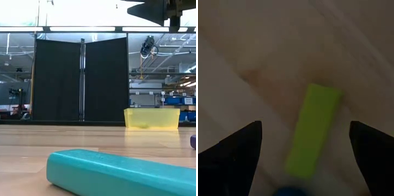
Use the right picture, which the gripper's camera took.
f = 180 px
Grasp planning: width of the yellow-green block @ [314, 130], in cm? Close to 3.0 centimeters.
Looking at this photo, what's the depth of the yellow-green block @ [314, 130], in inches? Roughly 6.1 inches from the viewpoint.
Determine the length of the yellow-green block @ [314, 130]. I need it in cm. I'd guess 8.7 centimeters.
